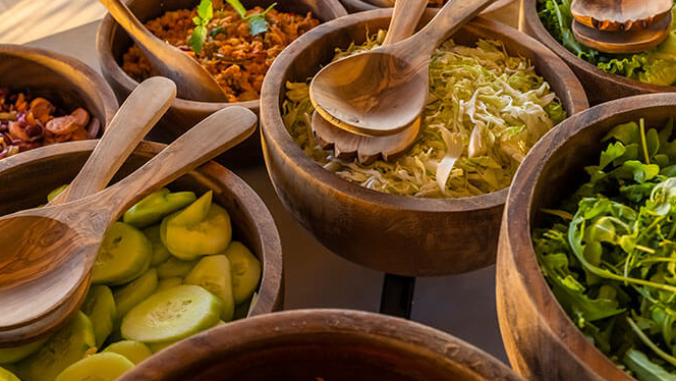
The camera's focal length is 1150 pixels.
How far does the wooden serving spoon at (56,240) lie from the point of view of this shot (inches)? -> I'd say 34.6 in.
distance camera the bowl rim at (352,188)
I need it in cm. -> It's about 89.9 cm away.
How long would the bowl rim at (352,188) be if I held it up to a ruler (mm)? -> I'd guess 263 mm.
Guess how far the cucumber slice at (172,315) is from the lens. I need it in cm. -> The depth is 87.2 cm.
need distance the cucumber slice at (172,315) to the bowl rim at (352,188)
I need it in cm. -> Close to 16.9 cm.
